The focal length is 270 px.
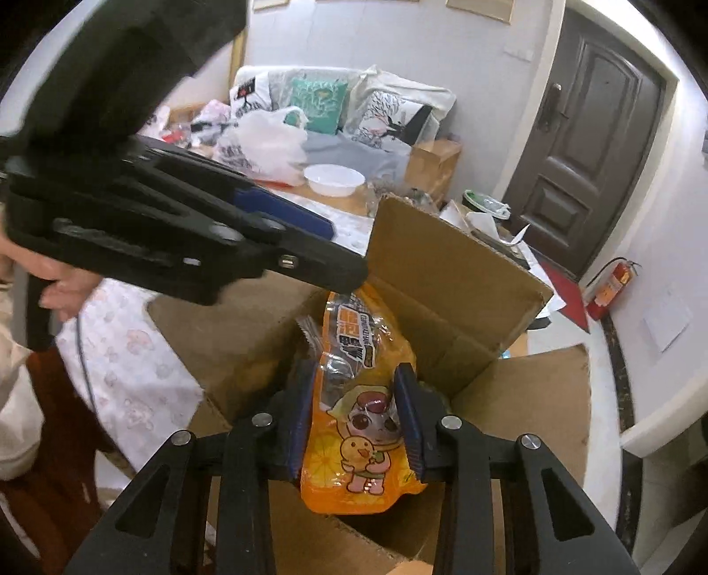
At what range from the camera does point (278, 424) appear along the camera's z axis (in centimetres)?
7.8

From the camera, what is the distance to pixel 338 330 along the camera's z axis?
147mm

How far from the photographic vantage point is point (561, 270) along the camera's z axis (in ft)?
5.496

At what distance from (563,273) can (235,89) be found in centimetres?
300.0

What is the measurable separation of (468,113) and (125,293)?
179.3 centimetres

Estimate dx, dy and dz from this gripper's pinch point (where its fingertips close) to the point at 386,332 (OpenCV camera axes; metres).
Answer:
(0.018, -0.018, 0.029)

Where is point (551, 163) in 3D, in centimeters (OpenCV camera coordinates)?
(134.9, -93.6, 130.6)

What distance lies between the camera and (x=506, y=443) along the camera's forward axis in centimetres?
6.7

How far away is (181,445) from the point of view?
0.059 metres

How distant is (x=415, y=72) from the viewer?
3.958 ft

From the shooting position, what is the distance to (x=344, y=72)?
129.1 cm

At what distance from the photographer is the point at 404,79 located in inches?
48.90

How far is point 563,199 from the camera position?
1400mm

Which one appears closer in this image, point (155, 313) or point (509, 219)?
point (155, 313)

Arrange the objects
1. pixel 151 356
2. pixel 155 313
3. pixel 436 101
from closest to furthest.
pixel 155 313, pixel 151 356, pixel 436 101

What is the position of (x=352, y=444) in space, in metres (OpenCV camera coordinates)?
(0.000, 0.054, 0.092)

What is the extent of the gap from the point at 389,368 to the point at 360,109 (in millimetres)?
1751

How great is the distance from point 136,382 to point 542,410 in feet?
1.157

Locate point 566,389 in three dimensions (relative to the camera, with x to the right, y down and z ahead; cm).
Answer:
(12.4, 5.1, 11.6)

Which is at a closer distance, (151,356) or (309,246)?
(309,246)

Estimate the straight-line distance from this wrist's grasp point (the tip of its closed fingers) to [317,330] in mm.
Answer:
54

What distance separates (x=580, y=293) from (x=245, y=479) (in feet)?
7.548

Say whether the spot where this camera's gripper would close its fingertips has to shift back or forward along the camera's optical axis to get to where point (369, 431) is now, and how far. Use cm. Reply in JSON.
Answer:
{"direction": "back", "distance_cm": 3.1}

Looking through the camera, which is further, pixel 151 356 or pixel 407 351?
pixel 151 356

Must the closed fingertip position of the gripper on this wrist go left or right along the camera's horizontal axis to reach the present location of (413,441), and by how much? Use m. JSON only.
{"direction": "right", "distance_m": 0.018}

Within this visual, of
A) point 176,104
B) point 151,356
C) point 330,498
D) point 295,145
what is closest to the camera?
point 330,498

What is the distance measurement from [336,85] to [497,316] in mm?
1784
